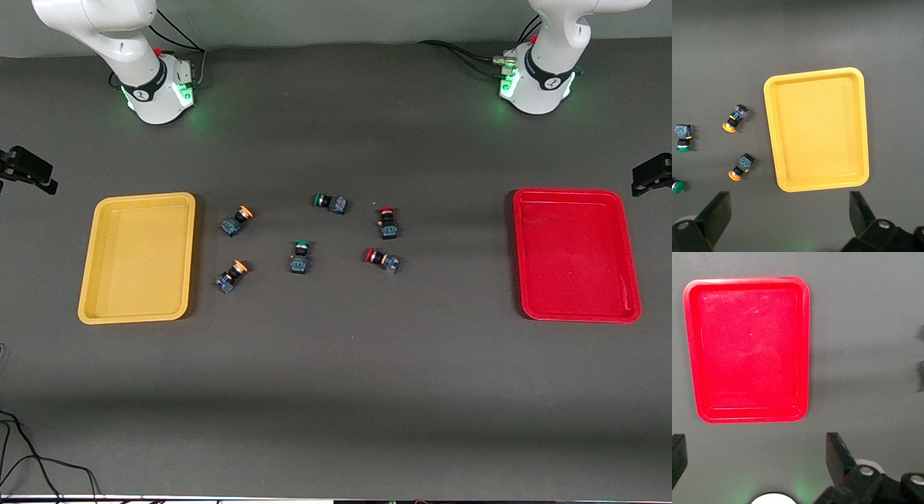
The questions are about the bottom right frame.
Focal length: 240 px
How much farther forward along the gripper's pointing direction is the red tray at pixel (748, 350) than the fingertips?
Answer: In the pointing direction, the distance still to close between the jaws and the red tray at pixel (748, 350) is 0.398 m.
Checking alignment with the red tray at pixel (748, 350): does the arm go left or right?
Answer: To grasp the red tray at pixel (748, 350), the jaws have to slide left.
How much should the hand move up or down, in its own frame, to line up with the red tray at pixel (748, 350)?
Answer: The TCP, moving up or down in the tool frame to center on the red tray at pixel (748, 350), needs to go 0.046 m up.
